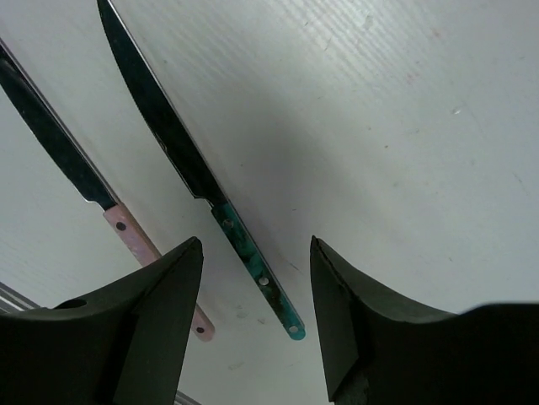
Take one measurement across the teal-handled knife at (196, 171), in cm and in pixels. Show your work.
True size: about 1.7 cm
Edge pixels: (183, 179), (207, 165)
Size in pixels = sqrt((207 - 183)^2 + (179 - 165)^2) = 28 px
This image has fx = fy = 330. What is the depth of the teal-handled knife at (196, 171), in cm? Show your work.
Depth = focal length * true size / size in pixels = 330 * 1.7 / 28 = 20.0 cm
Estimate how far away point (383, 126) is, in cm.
17.7
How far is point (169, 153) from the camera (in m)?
0.19
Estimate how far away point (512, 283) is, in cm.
21.9
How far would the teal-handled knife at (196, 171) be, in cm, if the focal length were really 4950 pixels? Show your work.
Depth = focal length * true size / size in pixels = 4950 * 1.7 / 28 = 300.5 cm
